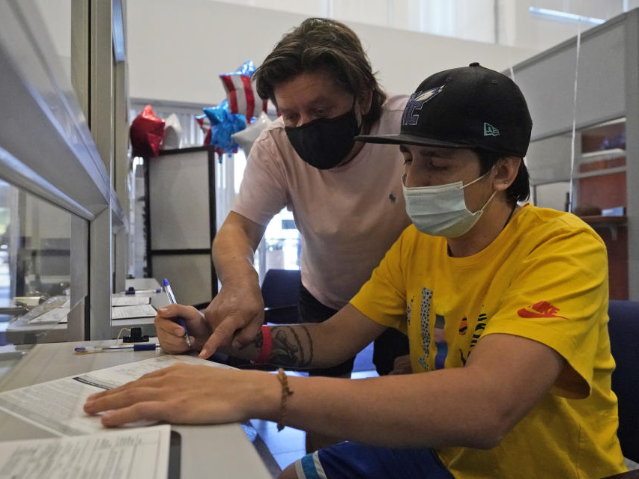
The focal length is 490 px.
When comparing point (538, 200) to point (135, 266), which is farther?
point (135, 266)

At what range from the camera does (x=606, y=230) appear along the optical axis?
108 inches

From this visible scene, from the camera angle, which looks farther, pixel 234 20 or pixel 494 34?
pixel 494 34

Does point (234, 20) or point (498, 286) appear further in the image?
point (234, 20)

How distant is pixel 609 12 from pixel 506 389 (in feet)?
21.8

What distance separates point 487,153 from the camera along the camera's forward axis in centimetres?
87

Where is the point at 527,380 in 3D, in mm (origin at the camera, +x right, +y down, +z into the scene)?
(263, 179, 634)

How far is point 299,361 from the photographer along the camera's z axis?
1.05m

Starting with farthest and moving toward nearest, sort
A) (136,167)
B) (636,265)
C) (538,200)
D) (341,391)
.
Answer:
(136,167)
(538,200)
(636,265)
(341,391)

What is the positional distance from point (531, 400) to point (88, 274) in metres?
1.23

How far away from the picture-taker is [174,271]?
136 inches

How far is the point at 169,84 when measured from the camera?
14.5 feet

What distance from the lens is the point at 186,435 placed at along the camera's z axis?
0.47 metres

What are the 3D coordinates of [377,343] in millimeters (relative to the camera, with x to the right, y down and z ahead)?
(182, 329, 1571)

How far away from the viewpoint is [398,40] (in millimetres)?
5375

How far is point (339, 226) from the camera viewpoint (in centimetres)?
132

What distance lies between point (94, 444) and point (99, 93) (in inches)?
51.8

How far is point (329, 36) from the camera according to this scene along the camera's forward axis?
1163 mm

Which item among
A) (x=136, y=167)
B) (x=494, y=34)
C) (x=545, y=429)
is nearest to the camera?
(x=545, y=429)

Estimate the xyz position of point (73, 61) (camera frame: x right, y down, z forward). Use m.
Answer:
(-0.69, -0.50, 1.36)

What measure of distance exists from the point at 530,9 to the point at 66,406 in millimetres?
6562

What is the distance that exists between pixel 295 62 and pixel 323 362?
2.20 feet

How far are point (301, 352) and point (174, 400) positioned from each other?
564mm
